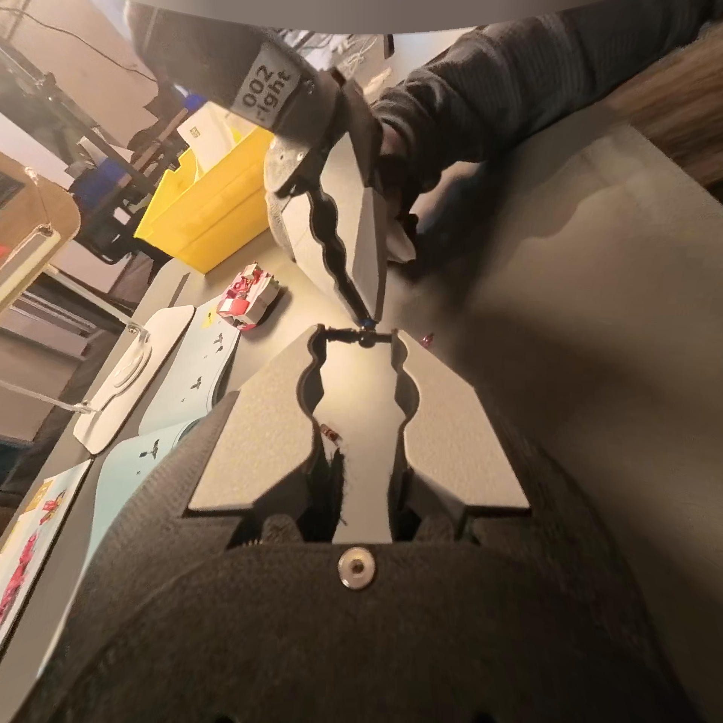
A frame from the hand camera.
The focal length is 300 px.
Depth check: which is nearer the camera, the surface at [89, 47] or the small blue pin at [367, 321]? The small blue pin at [367, 321].
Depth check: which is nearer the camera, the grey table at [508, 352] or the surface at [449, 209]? The grey table at [508, 352].
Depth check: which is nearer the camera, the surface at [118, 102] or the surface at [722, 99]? The surface at [722, 99].
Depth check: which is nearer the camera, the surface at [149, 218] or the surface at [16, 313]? The surface at [149, 218].
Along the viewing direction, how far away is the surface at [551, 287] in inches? Roughly 7 inches.
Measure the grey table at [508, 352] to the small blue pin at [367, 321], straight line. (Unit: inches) Roughly 3 inches.
